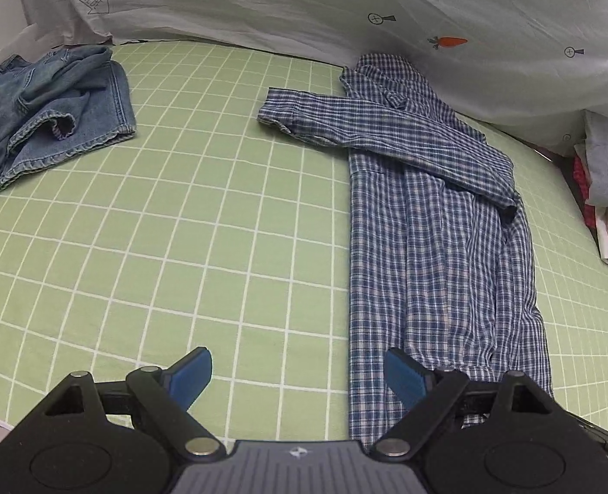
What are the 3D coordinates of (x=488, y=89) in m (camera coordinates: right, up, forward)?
(0.382, 0.337, 0.537)

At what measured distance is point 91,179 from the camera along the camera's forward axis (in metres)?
0.292

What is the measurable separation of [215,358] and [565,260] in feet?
1.886

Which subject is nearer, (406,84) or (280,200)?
(280,200)

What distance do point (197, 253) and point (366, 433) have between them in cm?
20.5

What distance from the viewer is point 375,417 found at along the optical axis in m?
0.218

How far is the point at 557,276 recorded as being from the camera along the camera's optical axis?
40.3 centimetres

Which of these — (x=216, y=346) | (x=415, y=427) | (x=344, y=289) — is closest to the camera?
(x=415, y=427)

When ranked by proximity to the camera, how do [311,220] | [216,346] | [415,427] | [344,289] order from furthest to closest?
[311,220] → [344,289] → [216,346] → [415,427]

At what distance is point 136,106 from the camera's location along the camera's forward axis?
0.374 m

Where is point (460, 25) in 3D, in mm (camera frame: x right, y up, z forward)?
(277, 402, 424)

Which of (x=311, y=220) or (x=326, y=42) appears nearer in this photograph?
(x=311, y=220)

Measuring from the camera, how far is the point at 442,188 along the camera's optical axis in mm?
359

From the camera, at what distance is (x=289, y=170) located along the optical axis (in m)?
0.359

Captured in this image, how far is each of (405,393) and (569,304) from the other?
18.43 inches

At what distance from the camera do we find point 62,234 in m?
0.250

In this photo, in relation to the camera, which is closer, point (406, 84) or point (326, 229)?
point (326, 229)

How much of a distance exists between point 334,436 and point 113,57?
67.4cm

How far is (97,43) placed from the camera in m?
0.480

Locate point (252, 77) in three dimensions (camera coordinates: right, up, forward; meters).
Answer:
(-0.080, 0.276, 0.467)

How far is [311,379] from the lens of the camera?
0.238m

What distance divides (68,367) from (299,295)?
0.206m

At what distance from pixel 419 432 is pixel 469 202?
350 millimetres
